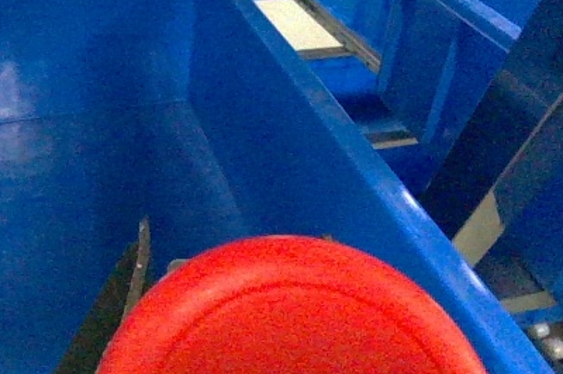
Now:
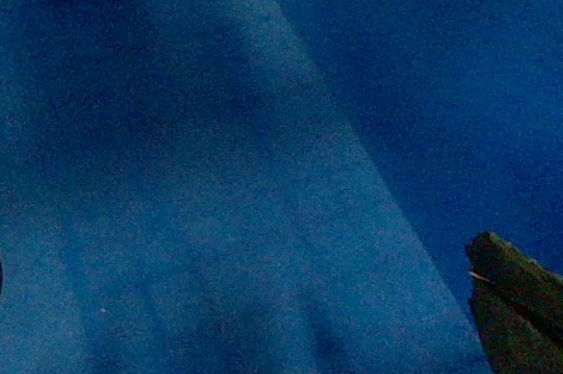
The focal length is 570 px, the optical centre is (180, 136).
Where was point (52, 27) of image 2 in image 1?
[59, 214]
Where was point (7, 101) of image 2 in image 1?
[12, 268]
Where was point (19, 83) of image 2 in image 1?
[24, 255]
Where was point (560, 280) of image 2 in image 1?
on the gripper
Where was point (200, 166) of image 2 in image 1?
hidden
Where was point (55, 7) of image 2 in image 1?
[64, 199]
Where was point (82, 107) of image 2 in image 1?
[70, 277]
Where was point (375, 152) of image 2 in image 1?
hidden
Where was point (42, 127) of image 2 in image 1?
[36, 290]
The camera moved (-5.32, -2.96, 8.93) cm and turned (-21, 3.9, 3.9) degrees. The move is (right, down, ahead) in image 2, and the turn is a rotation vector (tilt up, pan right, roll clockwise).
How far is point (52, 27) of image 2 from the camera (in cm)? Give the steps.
In image 1: (59, 214)
Lens distortion: small
Corrected for the turn = (59, 214) rotated by (21, -3.9, -3.9) degrees = (14, 12)
Parallax in x = 14 - 52 = -38 px
Pixels from centre = 14 - 180 = -166 px
Depth = (focal length * move right - pixels from centre * move ahead) / parallax = (570 * (-5.32) - (-166) * 8.93) / (-38) = (-3032.4 - (-1482.38)) / (-38) = -1550.02 / (-38) = 40.8 cm
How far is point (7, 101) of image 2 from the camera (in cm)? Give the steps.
In image 1: (12, 268)
Lens distortion: small
Corrected for the turn = (12, 268) rotated by (21, -3.9, -3.9) degrees = (-25, 69)
Parallax in x = -25 - 7 = -32 px
Pixels from centre = -25 - 180 = -205 px
Depth = (focal length * move right - pixels from centre * move ahead) / parallax = (570 * (-5.32) - (-205) * 8.93) / (-32) = (-3032.4 - (-1830.65)) / (-32) = -1201.75 / (-32) = 37.6 cm
